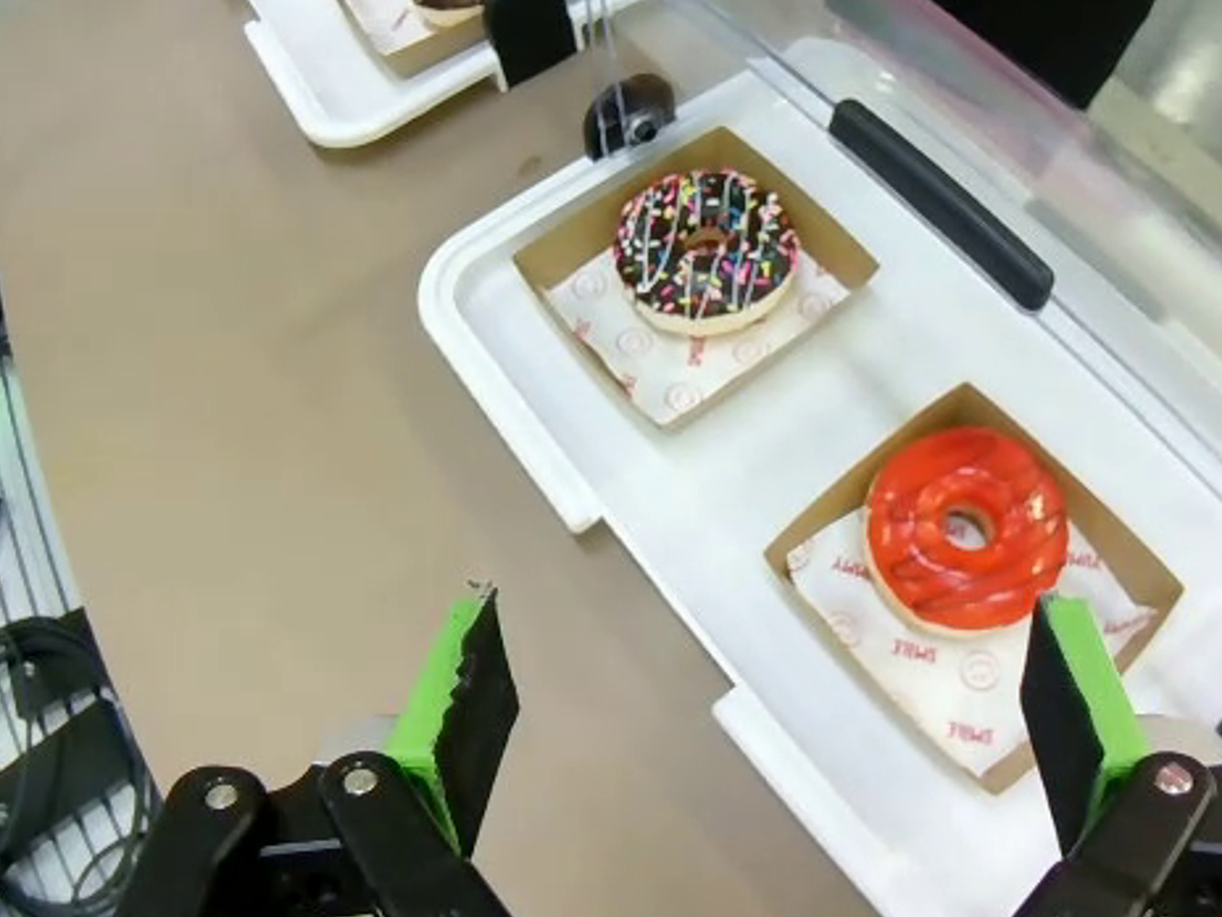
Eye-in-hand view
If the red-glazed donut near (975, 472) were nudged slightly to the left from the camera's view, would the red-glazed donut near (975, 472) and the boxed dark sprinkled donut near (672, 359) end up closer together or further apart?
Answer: closer together
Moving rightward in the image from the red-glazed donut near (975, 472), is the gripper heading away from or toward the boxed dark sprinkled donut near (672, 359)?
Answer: away from
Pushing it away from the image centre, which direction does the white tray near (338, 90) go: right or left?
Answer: left
